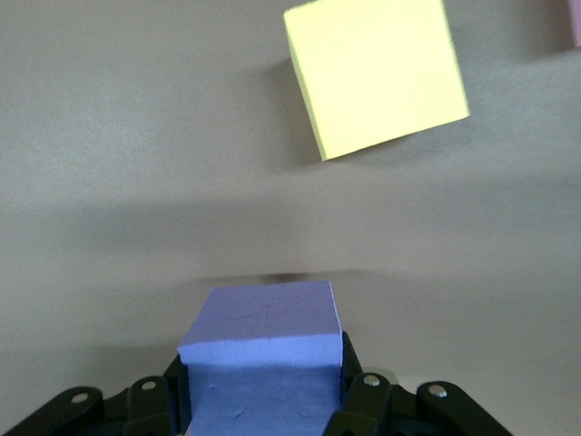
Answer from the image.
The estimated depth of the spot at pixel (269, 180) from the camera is 8.2 in.
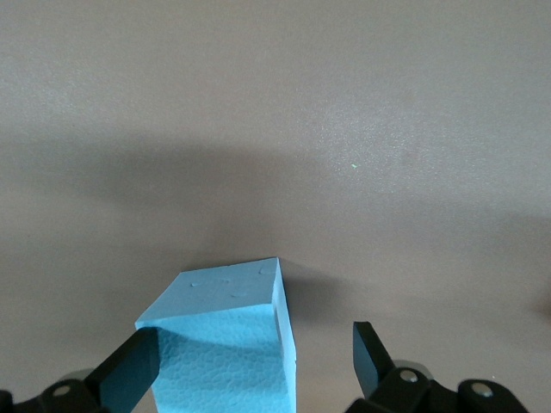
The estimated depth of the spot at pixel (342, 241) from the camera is 7.6 in.
